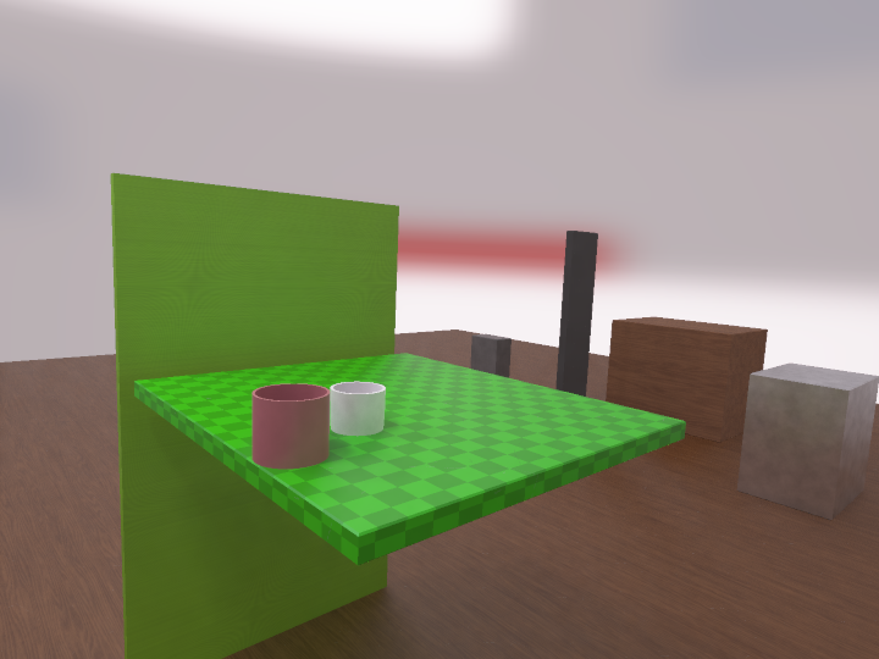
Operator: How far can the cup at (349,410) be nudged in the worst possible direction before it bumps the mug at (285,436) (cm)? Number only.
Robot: 2
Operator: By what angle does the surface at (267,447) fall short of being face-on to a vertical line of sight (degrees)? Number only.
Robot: 90
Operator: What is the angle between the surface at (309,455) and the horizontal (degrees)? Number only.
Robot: 90
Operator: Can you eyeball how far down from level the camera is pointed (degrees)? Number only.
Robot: 7
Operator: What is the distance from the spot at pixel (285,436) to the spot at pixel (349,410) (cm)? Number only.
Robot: 13
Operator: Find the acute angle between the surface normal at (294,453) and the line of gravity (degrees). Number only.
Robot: 90
